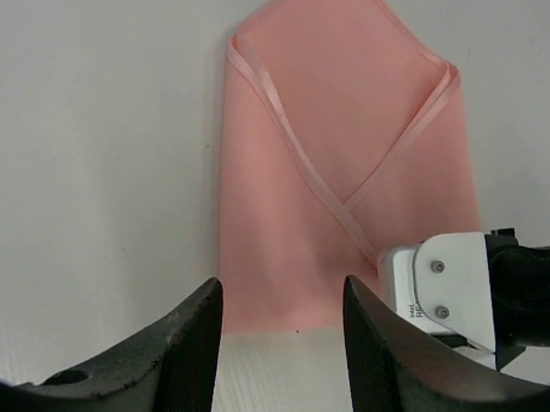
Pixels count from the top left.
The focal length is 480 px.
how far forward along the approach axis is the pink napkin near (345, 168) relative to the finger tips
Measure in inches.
8.3 inches.

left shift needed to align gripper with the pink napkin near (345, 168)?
Nope.

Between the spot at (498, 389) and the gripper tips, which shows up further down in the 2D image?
The spot at (498, 389).

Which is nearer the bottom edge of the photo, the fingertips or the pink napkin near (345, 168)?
The fingertips.

